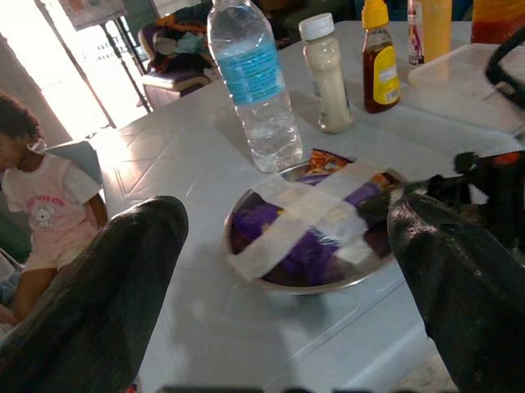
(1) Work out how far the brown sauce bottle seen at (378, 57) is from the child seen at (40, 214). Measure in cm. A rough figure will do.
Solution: approximately 107 cm
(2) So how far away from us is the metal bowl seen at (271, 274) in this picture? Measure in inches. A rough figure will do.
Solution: approximately 9 in
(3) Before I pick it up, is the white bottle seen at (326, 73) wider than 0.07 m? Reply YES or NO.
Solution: NO
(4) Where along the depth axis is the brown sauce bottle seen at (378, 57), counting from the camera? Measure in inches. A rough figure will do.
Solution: approximately 17 in
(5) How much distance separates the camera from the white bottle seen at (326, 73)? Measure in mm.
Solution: approximately 397 mm
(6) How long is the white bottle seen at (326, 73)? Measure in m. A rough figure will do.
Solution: approximately 0.14 m
